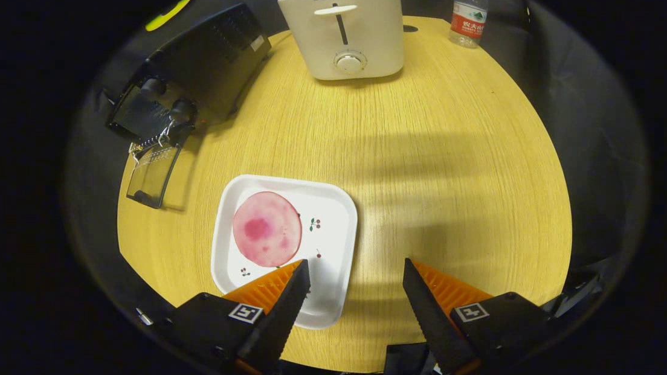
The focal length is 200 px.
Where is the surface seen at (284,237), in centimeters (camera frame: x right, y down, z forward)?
(-4.6, 5.3, 17.3)

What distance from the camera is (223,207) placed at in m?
0.195

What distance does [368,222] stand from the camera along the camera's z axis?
0.160 m

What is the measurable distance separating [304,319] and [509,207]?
0.227 meters

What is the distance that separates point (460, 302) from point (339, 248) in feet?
0.357

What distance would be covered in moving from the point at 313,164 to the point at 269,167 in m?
0.053

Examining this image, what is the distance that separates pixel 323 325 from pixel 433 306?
0.375 feet

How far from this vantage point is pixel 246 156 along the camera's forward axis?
0.227m

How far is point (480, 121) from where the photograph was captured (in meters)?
0.157

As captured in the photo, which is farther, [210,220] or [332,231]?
[210,220]

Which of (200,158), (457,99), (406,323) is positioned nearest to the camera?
(406,323)

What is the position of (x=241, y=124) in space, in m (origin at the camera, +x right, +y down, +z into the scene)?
(-0.140, -0.105, 0.254)

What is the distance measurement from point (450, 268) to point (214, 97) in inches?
14.42

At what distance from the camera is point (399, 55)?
172 millimetres

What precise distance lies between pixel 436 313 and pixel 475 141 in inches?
7.11

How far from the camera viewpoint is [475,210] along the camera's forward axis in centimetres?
13.3

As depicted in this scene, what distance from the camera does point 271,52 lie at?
0.319m

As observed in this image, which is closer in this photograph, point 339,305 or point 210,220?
point 339,305

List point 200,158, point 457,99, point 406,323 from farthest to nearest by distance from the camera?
point 200,158
point 457,99
point 406,323

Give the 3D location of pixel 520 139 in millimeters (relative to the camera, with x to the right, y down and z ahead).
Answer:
(209, -64, 135)

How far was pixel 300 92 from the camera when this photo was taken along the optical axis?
0.238 metres

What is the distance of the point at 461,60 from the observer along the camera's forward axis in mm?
190
